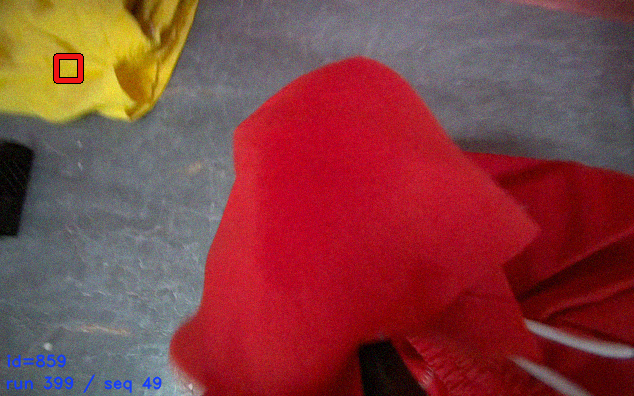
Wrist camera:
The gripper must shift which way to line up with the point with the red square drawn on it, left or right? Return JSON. {"value": "left"}
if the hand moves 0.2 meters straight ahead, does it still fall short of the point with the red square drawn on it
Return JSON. {"value": true}
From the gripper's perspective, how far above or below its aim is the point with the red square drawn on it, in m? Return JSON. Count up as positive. {"up_m": 0.093}
